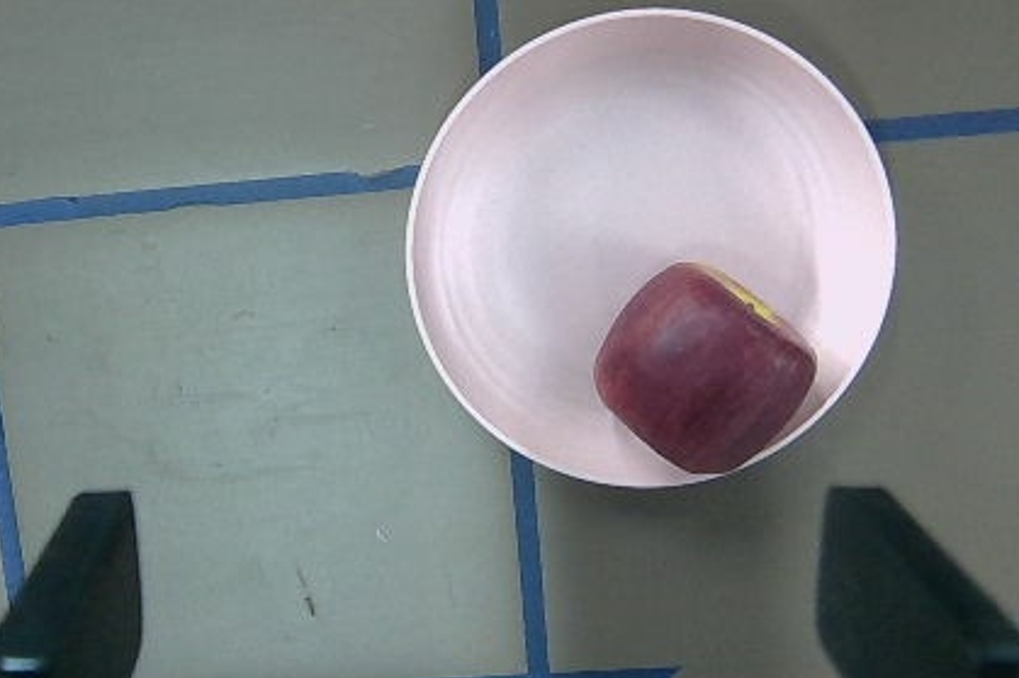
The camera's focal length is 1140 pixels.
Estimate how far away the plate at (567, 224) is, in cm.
45.0
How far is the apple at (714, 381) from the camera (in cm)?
41.6
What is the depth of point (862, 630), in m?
0.133
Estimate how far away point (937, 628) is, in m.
0.113
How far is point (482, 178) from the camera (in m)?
0.475
